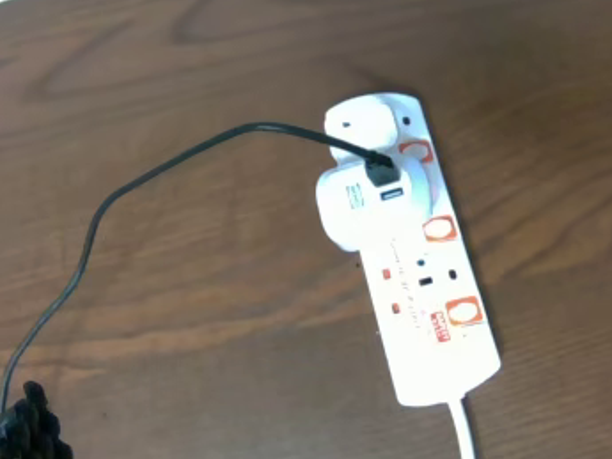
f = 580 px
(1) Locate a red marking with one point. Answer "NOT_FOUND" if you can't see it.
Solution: (440, 231)
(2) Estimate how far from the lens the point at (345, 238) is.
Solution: 13.7 inches.
